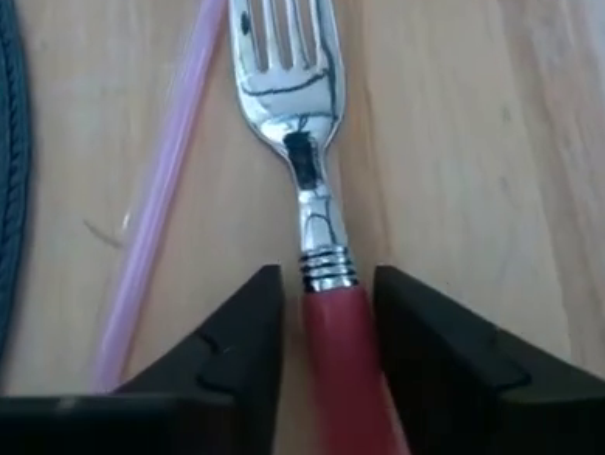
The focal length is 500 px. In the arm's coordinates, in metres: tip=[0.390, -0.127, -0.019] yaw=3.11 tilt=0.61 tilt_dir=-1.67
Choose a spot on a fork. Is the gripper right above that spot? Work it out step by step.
Fork: at (297, 98)
Where the gripper would land: (323, 284)
Error right in the picture ≈ -0.007 m
Error up in the picture ≈ 0.034 m
Picture right, in the arm's axes = (cos(yaw), sin(yaw)) = (cos(3.11), sin(3.11)) = (-1.000, 0.032)
Picture up, in the arm's axes = (-sin(yaw), cos(yaw)) = (-0.032, -1.000)
Move = error right × picture right + error up × picture up = -0.007 × (-1.000, 0.032) + 0.034 × (-0.032, -1.000) = (0.006, -0.034) m
Goal = tip + move = (0.390, -0.127) + (0.006, -0.034) = (0.396, -0.161) m
Distance to move = √(0.006² + (-0.034)²) = 0.035 m
Lined up (within 0.02 m)? 0.035 ≥ 0.02, so no
